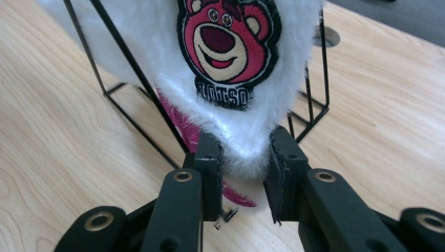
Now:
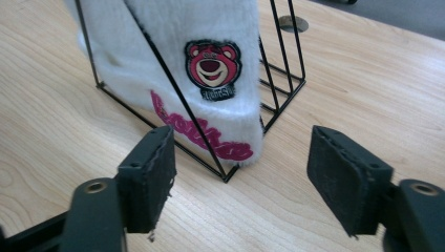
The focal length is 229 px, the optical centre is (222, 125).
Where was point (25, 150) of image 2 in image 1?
[25, 159]
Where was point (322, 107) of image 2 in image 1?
[344, 142]
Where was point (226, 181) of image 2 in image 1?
[226, 220]
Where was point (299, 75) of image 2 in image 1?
[322, 99]
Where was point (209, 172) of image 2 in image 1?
hidden
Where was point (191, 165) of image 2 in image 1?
hidden
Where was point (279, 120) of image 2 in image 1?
hidden
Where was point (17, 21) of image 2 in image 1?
[34, 12]
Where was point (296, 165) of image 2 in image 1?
hidden
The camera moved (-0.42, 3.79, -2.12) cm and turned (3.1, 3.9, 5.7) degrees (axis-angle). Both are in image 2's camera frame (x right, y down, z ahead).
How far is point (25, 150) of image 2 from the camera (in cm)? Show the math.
In image 1: (25, 159)
Lens distortion: small
Corrected for the turn = (25, 159) rotated by (-3.1, -3.9, -5.7) degrees = (-1, 196)
Shift in y = 196 - 150 = 46 px
Pixels from centre = 196 - 125 = 71 px
Depth = (focal length * move down - pixels from centre * move ahead) / shift = (229 * 3.79 - 71 * (-2.12)) / 46 = (867.91 - (-150.52)) / 46 = 1018.43 / 46 = 22.1 cm
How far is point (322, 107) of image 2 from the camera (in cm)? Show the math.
In image 1: (344, 142)
Lens distortion: small
Corrected for the turn = (344, 142) rotated by (-3.1, -3.9, -5.7) degrees = (327, 143)
Shift in y = 143 - 107 = 36 px
Pixels from centre = 143 - 125 = 18 px
Depth = (focal length * move down - pixels from centre * move ahead) / shift = (229 * 3.79 - 18 * (-2.12)) / 36 = (867.91 - (-38.16)) / 36 = 906.07 / 36 = 25.2 cm
